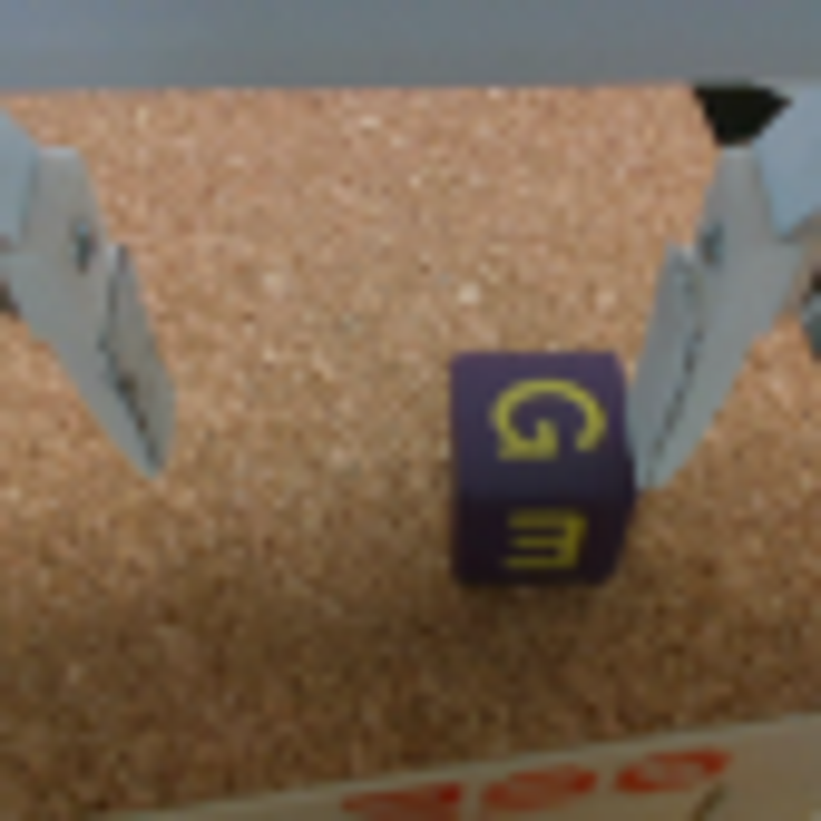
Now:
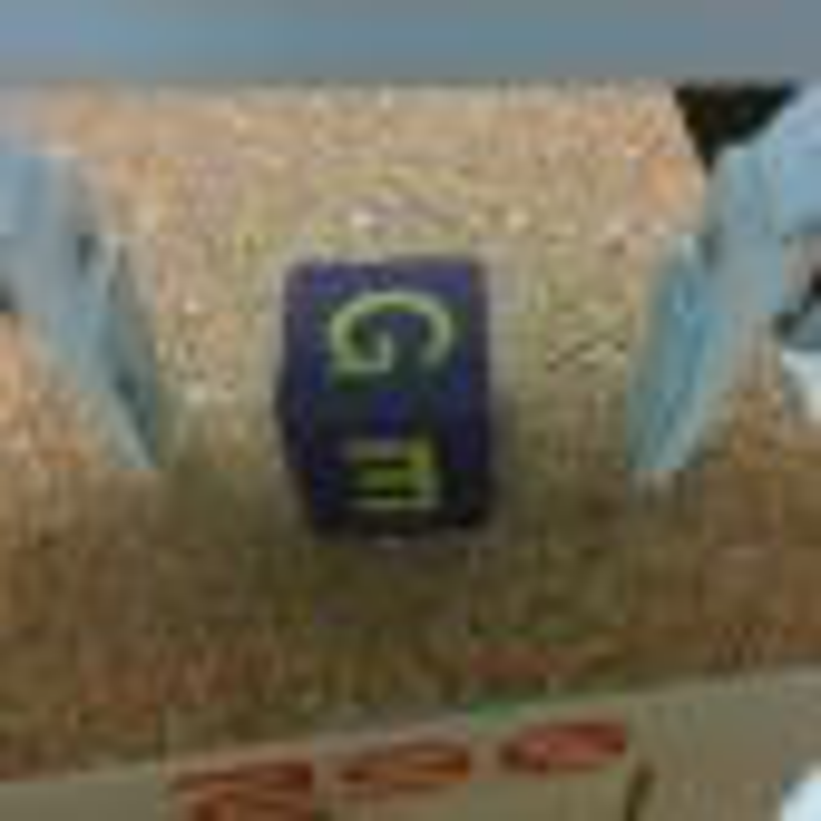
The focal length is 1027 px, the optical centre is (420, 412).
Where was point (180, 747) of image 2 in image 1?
[362, 773]
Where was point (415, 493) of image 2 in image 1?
[555, 553]
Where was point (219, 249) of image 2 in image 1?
[343, 319]
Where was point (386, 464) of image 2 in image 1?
[540, 530]
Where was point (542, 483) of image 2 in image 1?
[651, 541]
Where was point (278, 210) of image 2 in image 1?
[392, 283]
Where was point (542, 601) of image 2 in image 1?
[663, 647]
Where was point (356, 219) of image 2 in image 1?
[464, 293]
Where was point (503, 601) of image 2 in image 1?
[629, 646]
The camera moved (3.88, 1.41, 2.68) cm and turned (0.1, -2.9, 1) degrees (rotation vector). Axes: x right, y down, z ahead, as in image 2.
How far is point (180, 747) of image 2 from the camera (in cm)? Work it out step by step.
In image 1: (362, 773)
Lens distortion: small
Without the rotation = (362, 773) rotated by (-0.1, 2.9, -1) degrees = (420, 775)
Disparity in x = 420 - 180 = 240 px
Pixels from centre = 420 - 420 = 0 px
Depth = (focal length * move right - pixels from centre * move ahead) / disparity = (1027 * 3.88 - 0 * 2.68) / 240 = (3984.76 - 0) / 240 = 3984.76 / 240 = 16.6 cm
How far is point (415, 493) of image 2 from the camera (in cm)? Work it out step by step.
In image 1: (555, 553)
Lens distortion: small
Without the rotation = (555, 553) rotated by (-0.1, 2.9, -1) degrees = (611, 553)
Disparity in x = 611 - 415 = 196 px
Pixels from centre = 611 - 420 = 191 px
Depth = (focal length * move right - pixels from centre * move ahead) / disparity = (1027 * 3.88 - 191 * 2.68) / 196 = (3984.76 - 511.88) / 196 = 3472.88 / 196 = 17.7 cm
